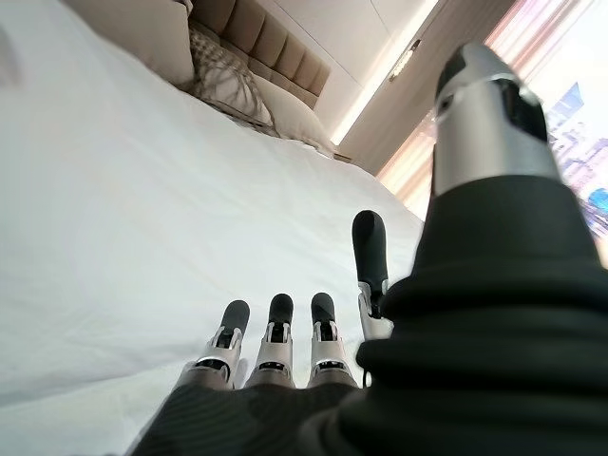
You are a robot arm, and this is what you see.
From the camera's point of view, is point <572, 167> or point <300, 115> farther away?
point <572, 167>
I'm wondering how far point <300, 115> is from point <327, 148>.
0.28 metres
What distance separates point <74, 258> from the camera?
0.27 metres
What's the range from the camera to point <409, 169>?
2.81 metres
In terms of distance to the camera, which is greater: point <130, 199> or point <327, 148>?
point <327, 148>
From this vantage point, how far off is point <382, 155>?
2.88 metres
